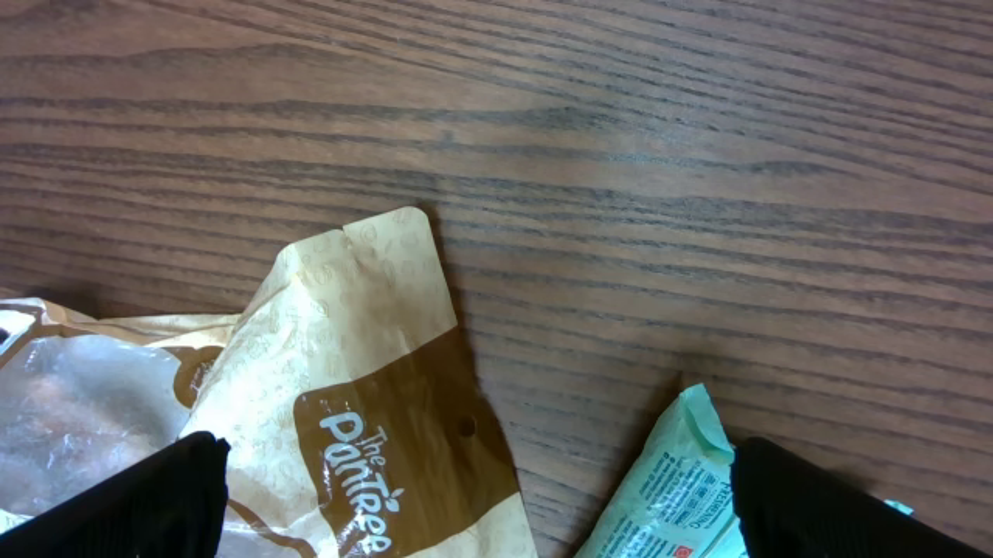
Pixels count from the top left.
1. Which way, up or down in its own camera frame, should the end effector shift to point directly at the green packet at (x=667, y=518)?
Down.
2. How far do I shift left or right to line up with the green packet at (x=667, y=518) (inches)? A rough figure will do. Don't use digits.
Right: two inches.
